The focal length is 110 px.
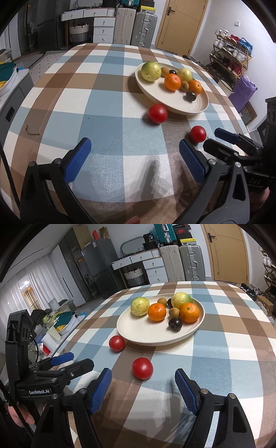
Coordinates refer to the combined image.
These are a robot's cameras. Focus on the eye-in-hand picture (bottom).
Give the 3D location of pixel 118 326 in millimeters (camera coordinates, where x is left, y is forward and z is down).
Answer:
(54, 227, -37)

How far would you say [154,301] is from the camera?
0.295 metres

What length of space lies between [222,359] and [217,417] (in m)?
0.089

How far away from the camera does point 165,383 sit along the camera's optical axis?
0.452 ft

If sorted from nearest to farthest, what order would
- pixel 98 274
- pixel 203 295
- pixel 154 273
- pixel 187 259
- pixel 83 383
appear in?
pixel 83 383
pixel 203 295
pixel 187 259
pixel 154 273
pixel 98 274

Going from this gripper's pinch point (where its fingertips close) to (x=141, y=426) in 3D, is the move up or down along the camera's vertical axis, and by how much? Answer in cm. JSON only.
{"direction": "down", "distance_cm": 6.7}

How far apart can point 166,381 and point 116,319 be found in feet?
0.810

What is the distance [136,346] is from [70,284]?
11.330ft

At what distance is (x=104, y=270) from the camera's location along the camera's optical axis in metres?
1.686

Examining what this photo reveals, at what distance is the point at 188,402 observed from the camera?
75mm

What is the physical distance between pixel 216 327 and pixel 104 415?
258 mm

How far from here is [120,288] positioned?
204.7 cm

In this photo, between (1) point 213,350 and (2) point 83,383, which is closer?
(1) point 213,350

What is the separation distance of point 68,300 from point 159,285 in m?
1.888

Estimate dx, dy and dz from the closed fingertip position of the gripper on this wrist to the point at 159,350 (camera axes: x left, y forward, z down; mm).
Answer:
(-26, 53, -24)

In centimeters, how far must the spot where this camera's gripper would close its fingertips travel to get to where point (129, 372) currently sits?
4.7

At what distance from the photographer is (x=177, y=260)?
1.204 m

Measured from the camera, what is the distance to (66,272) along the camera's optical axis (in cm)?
192.6

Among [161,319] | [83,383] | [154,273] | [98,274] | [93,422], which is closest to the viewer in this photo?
[93,422]

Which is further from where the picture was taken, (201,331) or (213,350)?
(201,331)

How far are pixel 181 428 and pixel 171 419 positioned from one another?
0.018 m

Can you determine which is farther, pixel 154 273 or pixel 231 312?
pixel 154 273

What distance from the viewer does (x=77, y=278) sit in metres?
2.065

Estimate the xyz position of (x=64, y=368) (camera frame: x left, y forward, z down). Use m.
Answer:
(0.097, 0.101, 0.030)

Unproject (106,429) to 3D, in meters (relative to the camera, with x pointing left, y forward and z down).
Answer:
(0.051, 0.106, 0.121)

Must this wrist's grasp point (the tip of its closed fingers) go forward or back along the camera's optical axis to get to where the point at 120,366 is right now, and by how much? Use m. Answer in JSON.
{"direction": "forward", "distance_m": 0.053}

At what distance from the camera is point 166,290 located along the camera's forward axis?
1.239 feet
